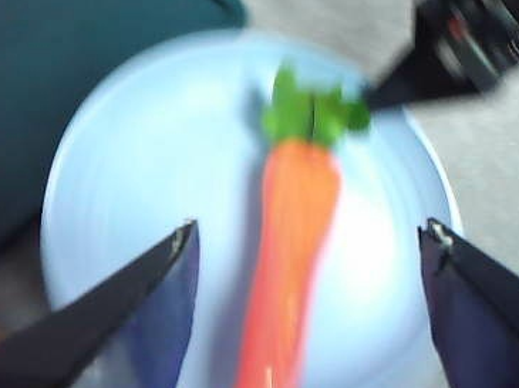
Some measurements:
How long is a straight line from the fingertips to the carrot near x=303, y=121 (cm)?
22.9 cm

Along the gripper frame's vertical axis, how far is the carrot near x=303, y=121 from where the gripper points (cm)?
down: 5.7 cm

